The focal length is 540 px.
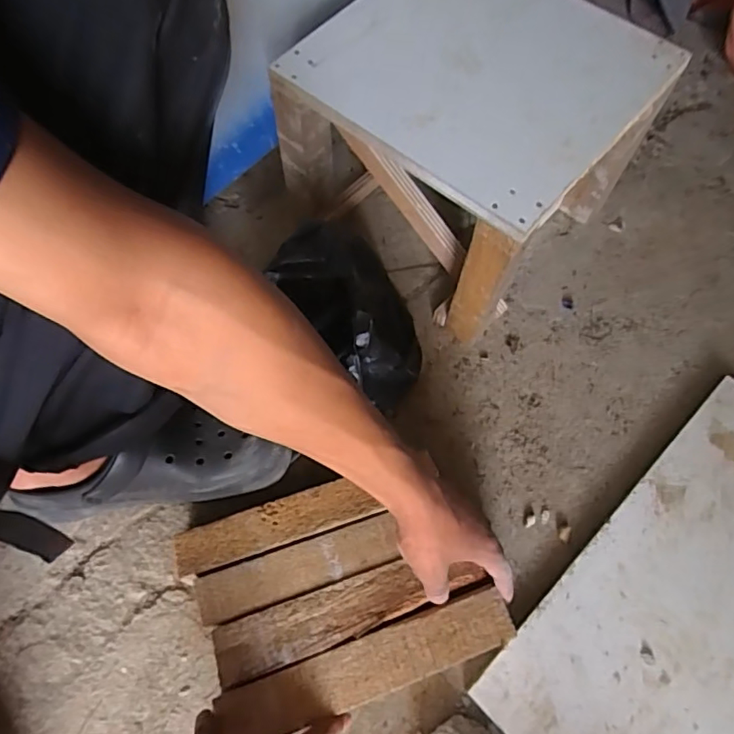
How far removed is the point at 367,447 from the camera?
0.336 m

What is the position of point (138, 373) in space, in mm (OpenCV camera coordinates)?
(-112, 3, 259)

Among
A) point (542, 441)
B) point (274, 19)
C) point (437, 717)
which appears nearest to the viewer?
point (437, 717)

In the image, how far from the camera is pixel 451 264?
0.594 meters

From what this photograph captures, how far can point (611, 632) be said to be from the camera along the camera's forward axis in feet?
1.609

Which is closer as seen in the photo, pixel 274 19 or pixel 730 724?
pixel 730 724

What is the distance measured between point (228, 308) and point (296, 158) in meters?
0.378

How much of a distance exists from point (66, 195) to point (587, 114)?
439 millimetres

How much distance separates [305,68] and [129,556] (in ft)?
1.614

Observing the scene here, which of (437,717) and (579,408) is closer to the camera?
(437,717)

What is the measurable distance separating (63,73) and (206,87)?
7.5 centimetres

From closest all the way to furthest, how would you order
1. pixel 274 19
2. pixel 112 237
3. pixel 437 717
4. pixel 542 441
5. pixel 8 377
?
pixel 112 237 → pixel 8 377 → pixel 437 717 → pixel 542 441 → pixel 274 19

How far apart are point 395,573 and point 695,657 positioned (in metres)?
0.271

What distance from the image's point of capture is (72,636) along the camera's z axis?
492mm

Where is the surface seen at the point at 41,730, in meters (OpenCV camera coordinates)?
(-0.283, 0.316, 0.463)

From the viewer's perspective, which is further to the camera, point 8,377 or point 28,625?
point 28,625

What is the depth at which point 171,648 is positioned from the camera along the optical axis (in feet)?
1.606

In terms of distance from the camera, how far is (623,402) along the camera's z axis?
1.956ft

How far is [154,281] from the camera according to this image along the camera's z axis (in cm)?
22.3

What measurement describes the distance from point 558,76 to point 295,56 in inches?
9.35

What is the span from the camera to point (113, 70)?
0.736 ft

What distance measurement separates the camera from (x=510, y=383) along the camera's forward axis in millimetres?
601

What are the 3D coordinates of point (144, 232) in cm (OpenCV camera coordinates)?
(-9.2, -5.5, 21.8)
